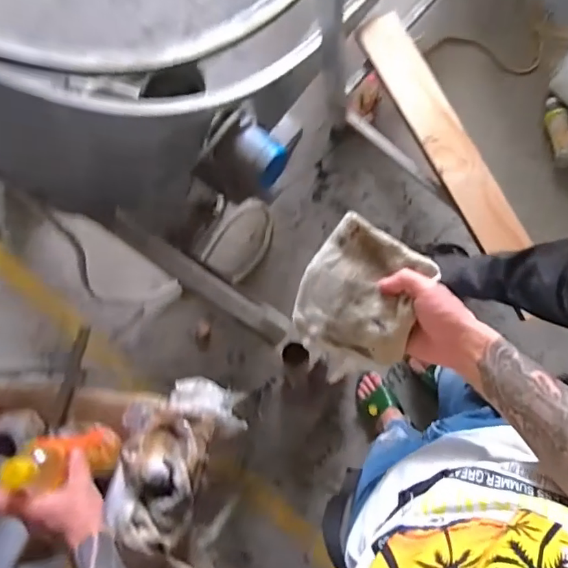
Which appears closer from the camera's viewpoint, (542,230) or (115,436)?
(115,436)

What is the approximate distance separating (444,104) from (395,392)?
75.5 centimetres

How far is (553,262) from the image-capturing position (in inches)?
31.54

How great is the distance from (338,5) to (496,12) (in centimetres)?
66.5

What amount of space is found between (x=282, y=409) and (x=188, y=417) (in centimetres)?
56.5

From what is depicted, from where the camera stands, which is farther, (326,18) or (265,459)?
(265,459)

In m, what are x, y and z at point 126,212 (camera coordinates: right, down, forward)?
(-0.264, -0.126, 0.920)

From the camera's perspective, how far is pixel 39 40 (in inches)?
58.05

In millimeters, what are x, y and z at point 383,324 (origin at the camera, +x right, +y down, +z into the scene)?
(106, 41, 499)

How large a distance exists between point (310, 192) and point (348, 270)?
3.006 ft

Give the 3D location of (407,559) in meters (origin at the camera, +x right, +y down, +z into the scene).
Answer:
(0.097, 0.213, 0.367)

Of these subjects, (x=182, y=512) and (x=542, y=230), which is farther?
(x=542, y=230)

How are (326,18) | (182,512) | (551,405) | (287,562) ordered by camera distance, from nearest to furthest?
(551,405) → (182,512) → (326,18) → (287,562)

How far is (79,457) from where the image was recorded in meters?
0.65

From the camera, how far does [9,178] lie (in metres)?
0.79

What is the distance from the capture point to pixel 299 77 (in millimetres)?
1191

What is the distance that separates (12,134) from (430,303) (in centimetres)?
61.2

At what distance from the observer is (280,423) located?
1327mm

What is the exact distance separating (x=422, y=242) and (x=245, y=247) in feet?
1.62

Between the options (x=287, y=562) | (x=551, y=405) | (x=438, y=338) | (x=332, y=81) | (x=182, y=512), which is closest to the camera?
(x=551, y=405)

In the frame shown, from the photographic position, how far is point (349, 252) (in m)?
0.52

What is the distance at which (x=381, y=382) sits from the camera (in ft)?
4.21

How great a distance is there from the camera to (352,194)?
140.4 cm
